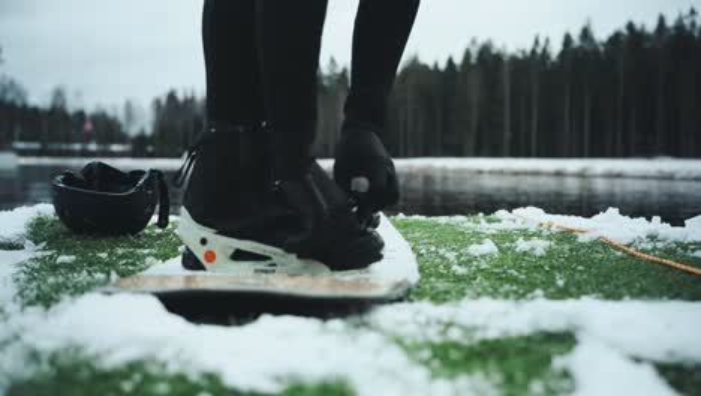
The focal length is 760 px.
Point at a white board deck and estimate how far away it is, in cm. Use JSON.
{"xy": [291, 285], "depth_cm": 100.3}
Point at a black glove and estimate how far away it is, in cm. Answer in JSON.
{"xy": [366, 171], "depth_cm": 118.7}
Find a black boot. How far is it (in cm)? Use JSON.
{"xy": [268, 203], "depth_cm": 121.3}
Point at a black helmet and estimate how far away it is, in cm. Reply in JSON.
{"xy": [110, 200], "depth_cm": 181.9}
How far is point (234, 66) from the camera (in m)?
1.219
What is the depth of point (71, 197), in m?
1.845
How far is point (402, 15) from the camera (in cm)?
124.8
